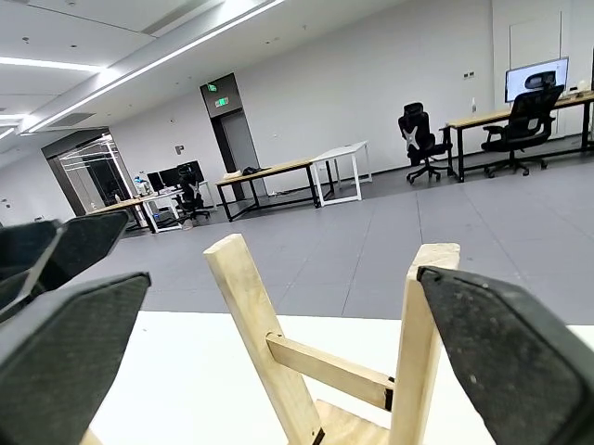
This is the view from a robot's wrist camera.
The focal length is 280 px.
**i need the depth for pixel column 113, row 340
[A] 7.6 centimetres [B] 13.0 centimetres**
A

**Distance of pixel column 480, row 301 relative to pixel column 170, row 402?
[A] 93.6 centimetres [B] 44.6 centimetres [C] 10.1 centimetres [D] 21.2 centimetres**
B

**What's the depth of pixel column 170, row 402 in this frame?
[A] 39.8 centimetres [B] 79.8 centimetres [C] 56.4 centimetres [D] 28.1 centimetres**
A

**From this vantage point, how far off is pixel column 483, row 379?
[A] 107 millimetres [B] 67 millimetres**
B

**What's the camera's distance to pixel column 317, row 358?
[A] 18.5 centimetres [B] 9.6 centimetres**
A

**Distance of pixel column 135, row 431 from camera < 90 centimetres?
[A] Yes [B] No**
A

